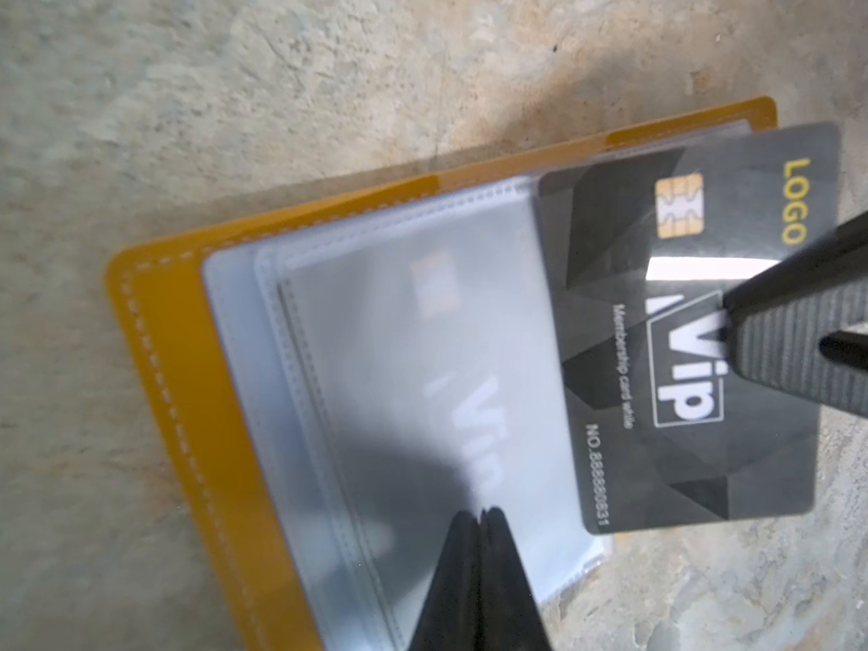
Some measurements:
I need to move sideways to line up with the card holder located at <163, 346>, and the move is 2.0 inches left.
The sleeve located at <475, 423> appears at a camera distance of 3.9 inches.
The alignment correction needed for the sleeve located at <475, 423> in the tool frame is 0.1 inches left and 0.6 inches up.
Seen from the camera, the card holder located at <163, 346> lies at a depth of 2.9 inches.
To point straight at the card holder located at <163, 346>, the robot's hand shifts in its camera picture up.
